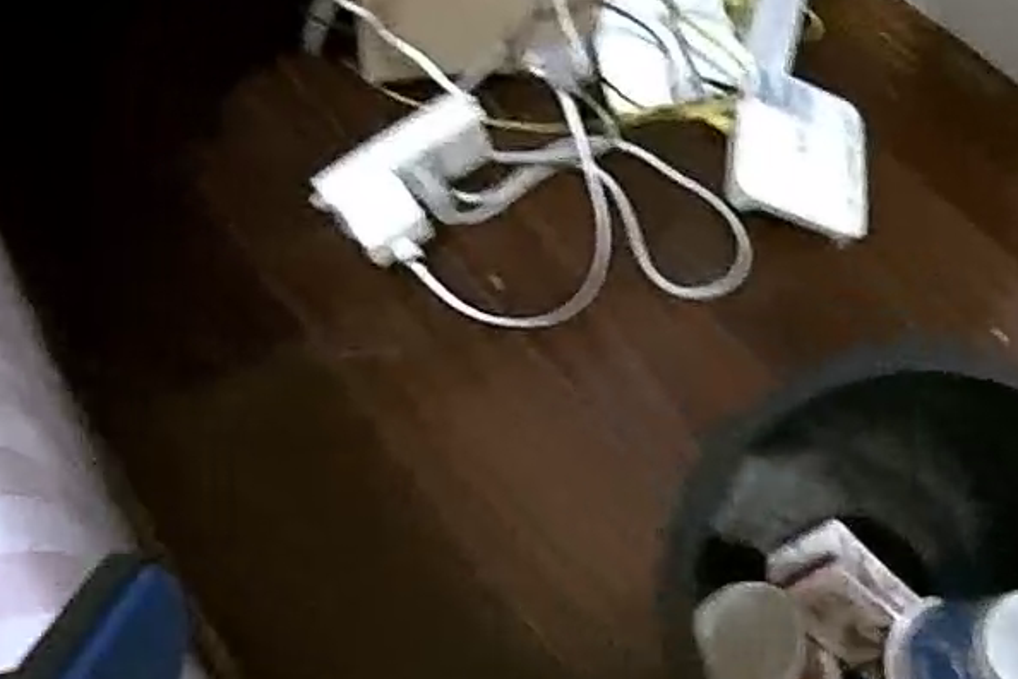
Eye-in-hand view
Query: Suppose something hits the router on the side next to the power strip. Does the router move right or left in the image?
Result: right
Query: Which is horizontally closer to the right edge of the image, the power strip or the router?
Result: the router
